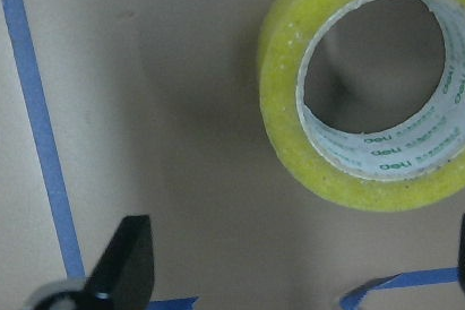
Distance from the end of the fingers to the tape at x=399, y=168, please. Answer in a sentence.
I estimate 8.9 cm.
